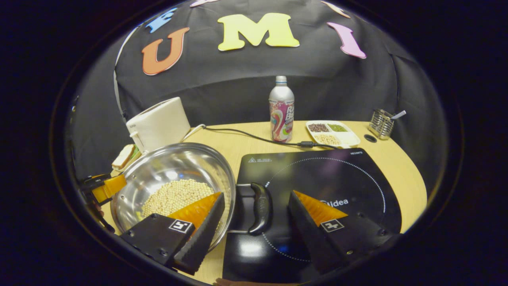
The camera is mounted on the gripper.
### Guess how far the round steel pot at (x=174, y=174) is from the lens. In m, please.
0.232 meters

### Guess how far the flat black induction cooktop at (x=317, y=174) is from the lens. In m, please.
0.181 meters

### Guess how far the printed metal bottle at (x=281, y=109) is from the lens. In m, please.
0.292 meters

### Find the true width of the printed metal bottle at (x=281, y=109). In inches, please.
2.4 inches

